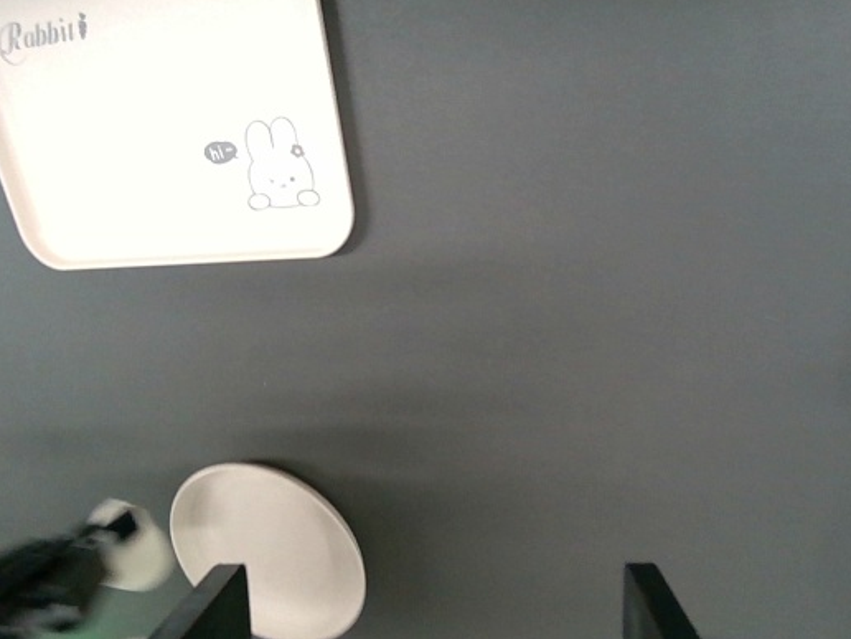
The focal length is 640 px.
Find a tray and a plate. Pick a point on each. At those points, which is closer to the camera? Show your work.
Tray: pixel (155, 103), depth ≈ 46.7 cm
Plate: pixel (239, 514), depth ≈ 60.0 cm
Depths: 46.7 < 60.0
Answer: tray
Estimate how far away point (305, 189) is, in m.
0.462
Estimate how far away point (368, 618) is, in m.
0.618
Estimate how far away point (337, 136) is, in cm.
44.1
